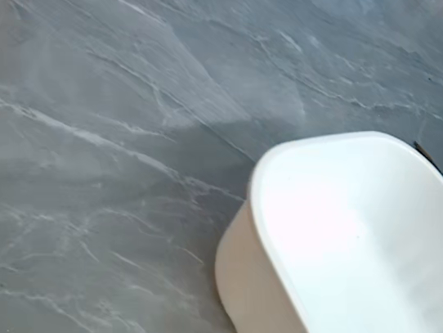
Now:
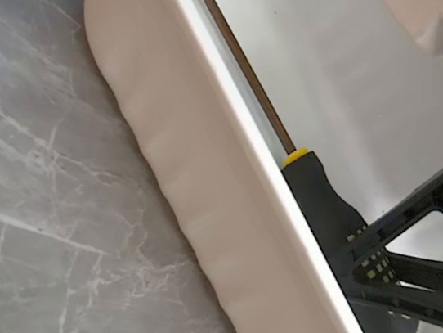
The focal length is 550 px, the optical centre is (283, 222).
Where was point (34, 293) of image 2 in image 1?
out of view
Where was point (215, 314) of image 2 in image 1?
out of view
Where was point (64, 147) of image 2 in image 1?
out of view
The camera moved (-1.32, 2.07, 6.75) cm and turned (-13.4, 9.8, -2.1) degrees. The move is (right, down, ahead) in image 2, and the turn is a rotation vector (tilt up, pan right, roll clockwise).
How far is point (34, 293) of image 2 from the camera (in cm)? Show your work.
In image 1: out of view, so can't triangulate
Depth by eye ~ 16.8 cm
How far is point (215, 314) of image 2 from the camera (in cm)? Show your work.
In image 1: out of view, so can't triangulate
Depth by eye ~ 21.0 cm
